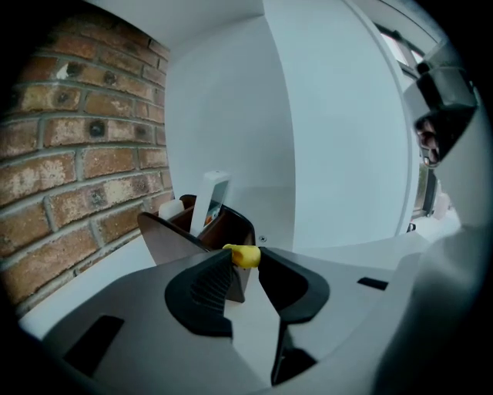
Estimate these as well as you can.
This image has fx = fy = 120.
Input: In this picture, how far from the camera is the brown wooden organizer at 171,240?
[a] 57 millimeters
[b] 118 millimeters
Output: [b] 118 millimeters
